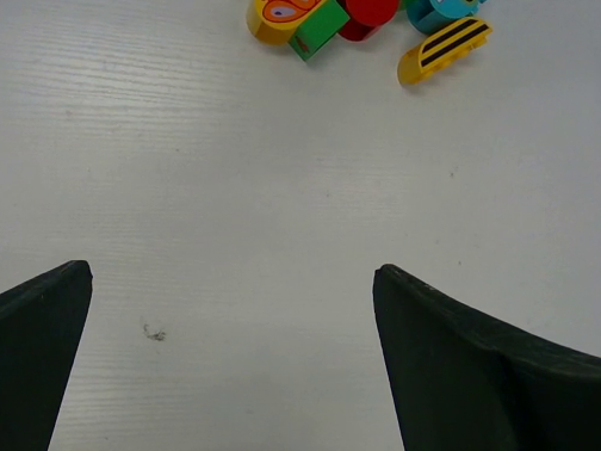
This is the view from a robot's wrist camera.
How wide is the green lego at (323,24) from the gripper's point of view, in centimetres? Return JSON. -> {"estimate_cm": 1.9}
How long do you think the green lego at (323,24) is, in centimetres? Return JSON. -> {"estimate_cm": 4.2}
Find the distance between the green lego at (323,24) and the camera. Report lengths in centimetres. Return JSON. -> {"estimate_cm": 30.4}
